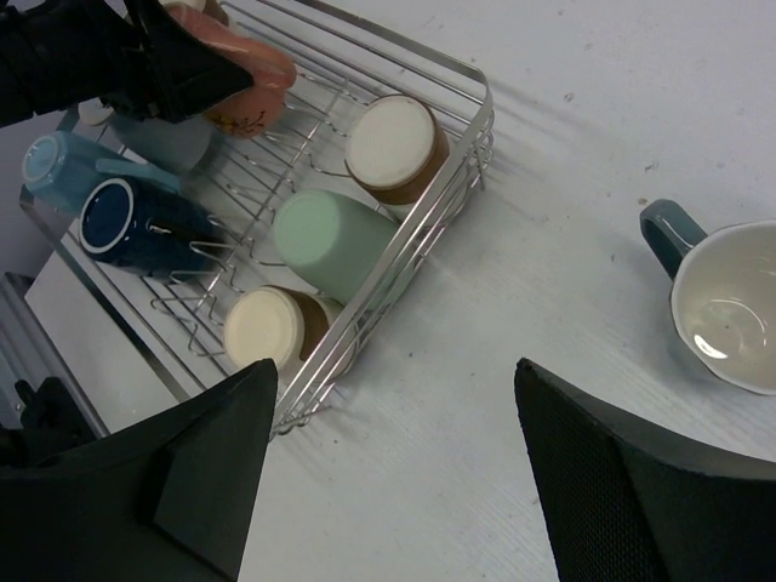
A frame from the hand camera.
[request] After a horizontal flip of the picture, which one should I tell a viewer is the leftmost, the grey-teal mug located at 728,303 or the light blue mug located at 61,164?
[reply] the grey-teal mug
[request] After rotating the image 180 degrees, is the light blue mug located at 61,164 on the right or left of the grey-teal mug located at 728,303?
[reply] right
[request] If a waterline drawn on the image rose steadily from its bottom edge, which of the grey-teal mug located at 728,303 or the light blue mug located at 61,164 would it reach last?
[reply] the light blue mug
